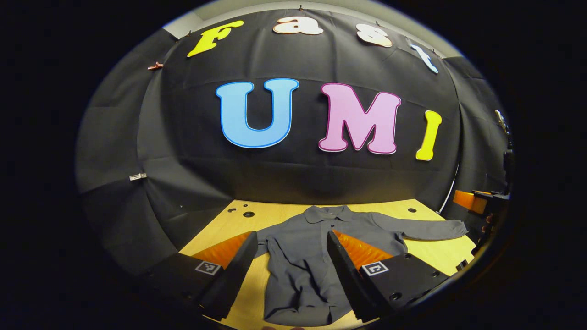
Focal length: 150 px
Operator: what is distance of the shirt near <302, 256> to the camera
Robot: 352 millimeters.
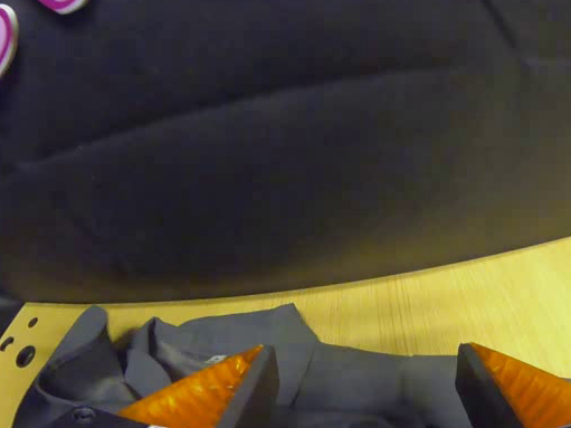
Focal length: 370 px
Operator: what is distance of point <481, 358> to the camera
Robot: 116 millimeters.
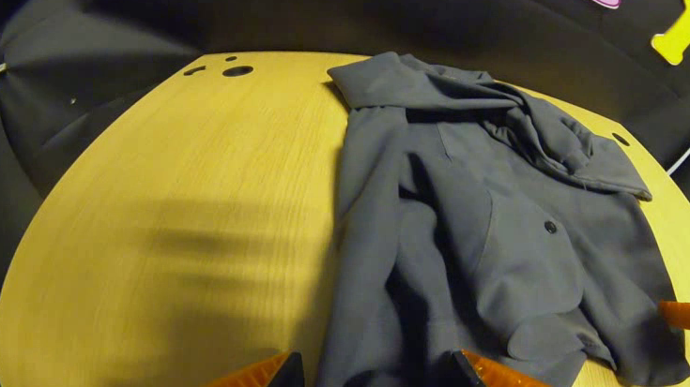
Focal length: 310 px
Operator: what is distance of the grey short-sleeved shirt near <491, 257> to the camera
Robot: 176 millimeters.
